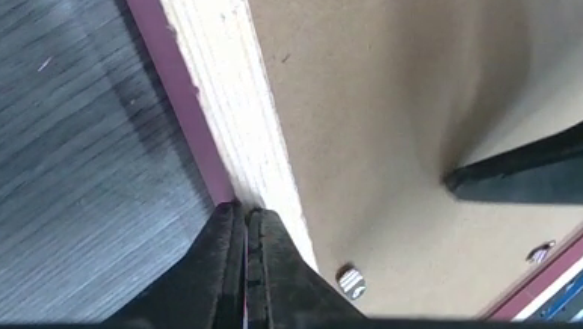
| point (x=488, y=130) depth (from camera) | 225 mm. |
| sensor-to-point (x=171, y=88) distance | 133 mm. |
| farther one between point (x=148, y=234) and point (x=145, y=9) | Point (x=148, y=234). |
